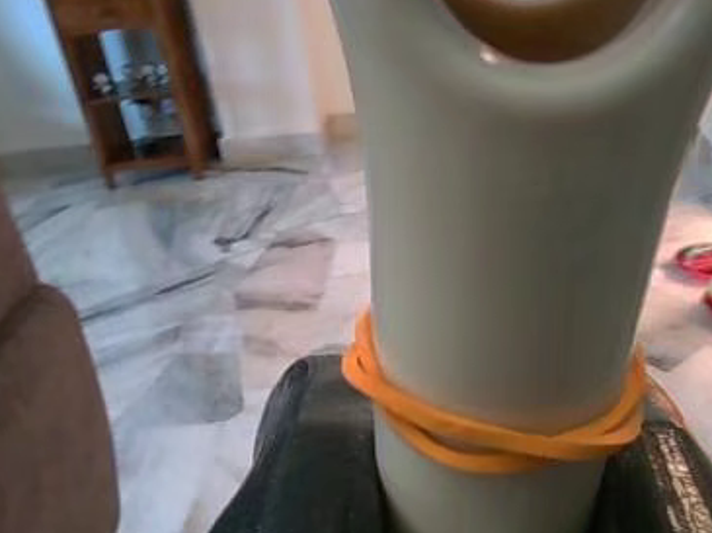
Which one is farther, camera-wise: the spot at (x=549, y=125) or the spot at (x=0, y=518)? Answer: the spot at (x=0, y=518)
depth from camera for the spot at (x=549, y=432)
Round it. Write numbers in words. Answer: six centimetres
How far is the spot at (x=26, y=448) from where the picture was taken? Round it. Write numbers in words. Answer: eighty-eight centimetres
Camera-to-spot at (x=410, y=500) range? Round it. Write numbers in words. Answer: seven centimetres
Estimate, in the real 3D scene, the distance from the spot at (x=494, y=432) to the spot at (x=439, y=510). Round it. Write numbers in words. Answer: one centimetre
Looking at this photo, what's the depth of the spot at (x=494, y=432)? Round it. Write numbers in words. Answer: six centimetres
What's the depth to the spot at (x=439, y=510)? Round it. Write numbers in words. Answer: six centimetres
